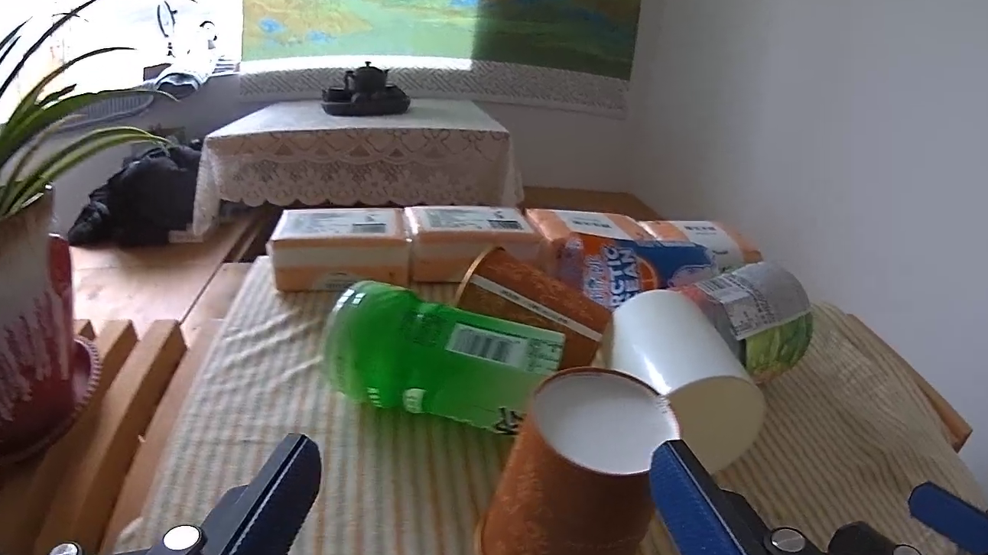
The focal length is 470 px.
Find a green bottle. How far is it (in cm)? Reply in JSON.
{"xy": [392, 347], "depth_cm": 22.4}
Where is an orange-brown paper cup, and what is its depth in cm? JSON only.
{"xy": [562, 530], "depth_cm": 14.1}
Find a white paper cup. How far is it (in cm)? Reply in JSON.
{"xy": [660, 340], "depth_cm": 22.9}
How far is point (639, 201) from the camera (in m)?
1.796
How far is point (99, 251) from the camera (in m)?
1.038
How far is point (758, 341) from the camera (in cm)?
24.7
